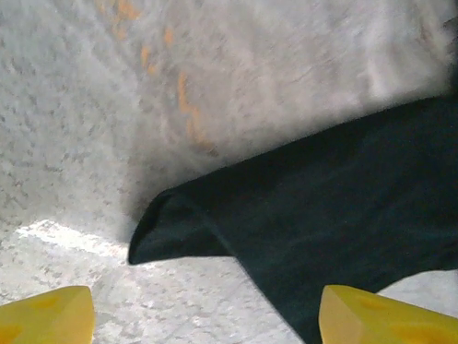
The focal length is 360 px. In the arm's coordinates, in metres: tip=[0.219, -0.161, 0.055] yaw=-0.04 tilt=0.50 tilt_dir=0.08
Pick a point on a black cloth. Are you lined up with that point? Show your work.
Black cloth: pixel (376, 200)
Where the gripper would land: (152, 234)
Error right in the picture ≈ 0.112 m
Error up in the picture ≈ -0.013 m (as if seen from straight overhead; perspective puts the point's pixel above the landing spot)
Picture right, in the arm's axes = (cos(yaw), sin(yaw)) = (cos(-0.04), sin(-0.04)) = (0.999, -0.040)
Picture up, in the arm's axes = (-sin(yaw), cos(yaw)) = (0.040, 0.999)
Move = error right × picture right + error up × picture up = 0.112 × (0.999, -0.040) + (-0.013) × (0.040, 0.999) = (0.111, -0.017) m
Goal = tip + move = (0.219, -0.161) + (0.111, -0.017) = (0.330, -0.178) m
Distance to move = √(0.111² + (-0.017)²) = 0.112 m
Lined up (within 0.02 m)? 0.112 ≥ 0.02, so no
